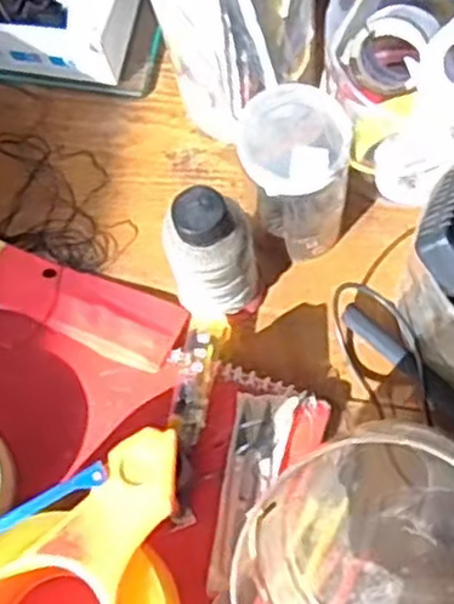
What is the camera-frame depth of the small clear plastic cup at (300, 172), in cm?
51.3
